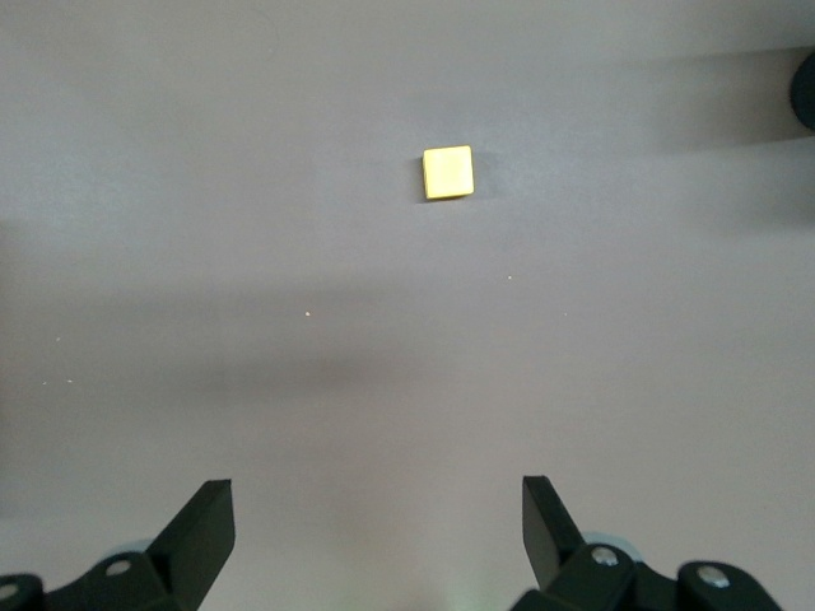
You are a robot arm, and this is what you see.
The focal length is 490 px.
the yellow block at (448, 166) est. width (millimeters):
51
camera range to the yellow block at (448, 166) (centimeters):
51.7
